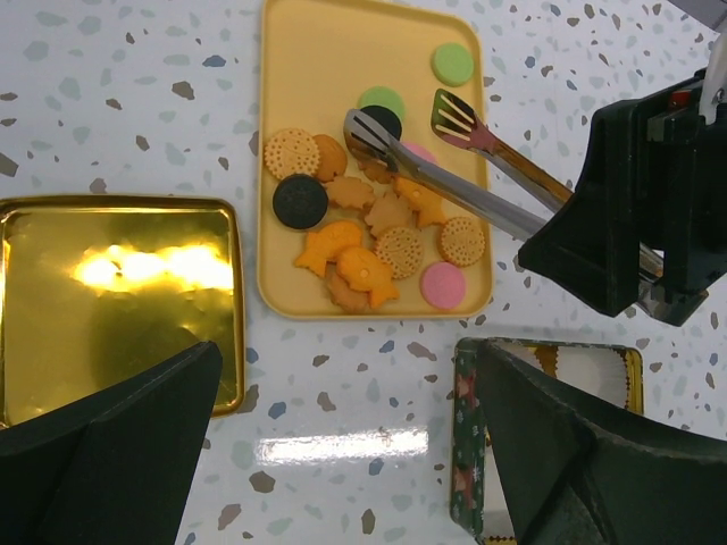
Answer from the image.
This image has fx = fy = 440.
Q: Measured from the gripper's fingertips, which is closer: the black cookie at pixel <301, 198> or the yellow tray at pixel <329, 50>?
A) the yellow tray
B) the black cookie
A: B
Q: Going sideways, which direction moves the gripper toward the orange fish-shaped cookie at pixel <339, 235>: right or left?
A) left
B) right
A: A
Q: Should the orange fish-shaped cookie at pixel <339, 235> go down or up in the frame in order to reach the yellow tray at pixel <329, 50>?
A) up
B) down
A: A
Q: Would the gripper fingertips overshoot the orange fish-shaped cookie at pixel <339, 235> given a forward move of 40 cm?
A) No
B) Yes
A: B
